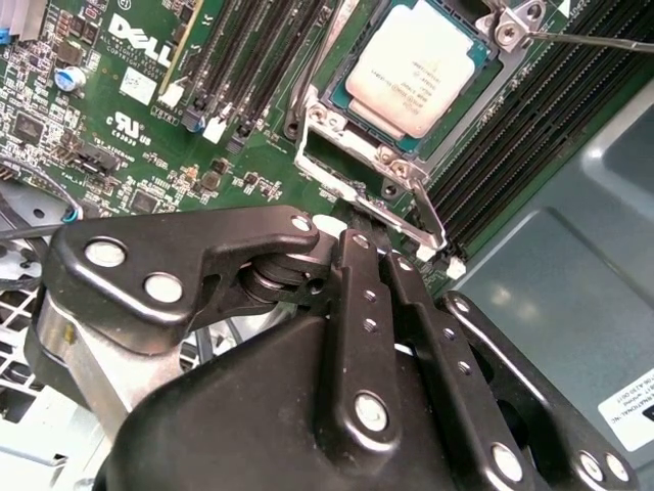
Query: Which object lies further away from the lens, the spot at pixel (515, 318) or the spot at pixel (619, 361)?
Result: spot at pixel (515, 318)
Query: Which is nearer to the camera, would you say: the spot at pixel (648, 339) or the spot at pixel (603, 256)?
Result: spot at pixel (648, 339)
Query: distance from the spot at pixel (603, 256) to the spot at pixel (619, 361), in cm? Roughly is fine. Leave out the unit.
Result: 4
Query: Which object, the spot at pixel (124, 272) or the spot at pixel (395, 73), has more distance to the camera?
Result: spot at pixel (395, 73)
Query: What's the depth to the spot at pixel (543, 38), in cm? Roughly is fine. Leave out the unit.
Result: 15
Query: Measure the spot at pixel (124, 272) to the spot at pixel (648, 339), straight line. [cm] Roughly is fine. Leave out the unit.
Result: 15
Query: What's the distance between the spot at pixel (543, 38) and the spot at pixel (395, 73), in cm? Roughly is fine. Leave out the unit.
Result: 6
